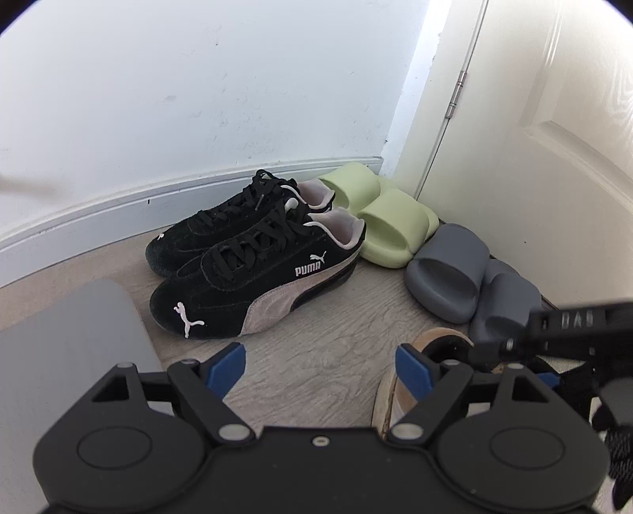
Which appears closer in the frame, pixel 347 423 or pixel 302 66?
pixel 347 423

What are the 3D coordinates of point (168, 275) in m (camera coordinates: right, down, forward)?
(-0.161, 0.003, 0.275)

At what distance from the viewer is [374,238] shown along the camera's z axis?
16.42 inches

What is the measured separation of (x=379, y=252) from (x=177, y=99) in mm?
334

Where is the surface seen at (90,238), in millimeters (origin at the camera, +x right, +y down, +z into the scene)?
(-294, -43, 281)

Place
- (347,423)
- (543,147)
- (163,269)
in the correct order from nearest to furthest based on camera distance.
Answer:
(347,423)
(163,269)
(543,147)

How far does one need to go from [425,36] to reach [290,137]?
1.250ft

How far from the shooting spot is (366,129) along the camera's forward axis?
1.782 feet

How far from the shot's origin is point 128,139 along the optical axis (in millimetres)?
261

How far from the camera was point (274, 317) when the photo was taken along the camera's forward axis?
0.273m

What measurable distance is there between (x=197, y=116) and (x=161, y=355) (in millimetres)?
284

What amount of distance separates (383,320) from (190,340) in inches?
8.42

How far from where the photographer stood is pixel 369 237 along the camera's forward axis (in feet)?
1.374

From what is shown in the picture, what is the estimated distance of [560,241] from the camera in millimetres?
402

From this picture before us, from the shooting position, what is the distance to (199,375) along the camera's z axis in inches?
3.70

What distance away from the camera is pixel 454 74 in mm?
432

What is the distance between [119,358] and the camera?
0.198 m

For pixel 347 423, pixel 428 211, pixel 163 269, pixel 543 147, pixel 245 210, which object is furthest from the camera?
pixel 428 211

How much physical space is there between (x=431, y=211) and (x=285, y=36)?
1.374ft

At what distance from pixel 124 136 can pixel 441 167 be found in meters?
0.552

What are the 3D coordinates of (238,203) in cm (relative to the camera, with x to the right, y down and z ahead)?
(-10.1, -8.3, 33.0)

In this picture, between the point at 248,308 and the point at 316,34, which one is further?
the point at 316,34

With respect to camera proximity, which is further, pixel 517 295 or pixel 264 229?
pixel 517 295
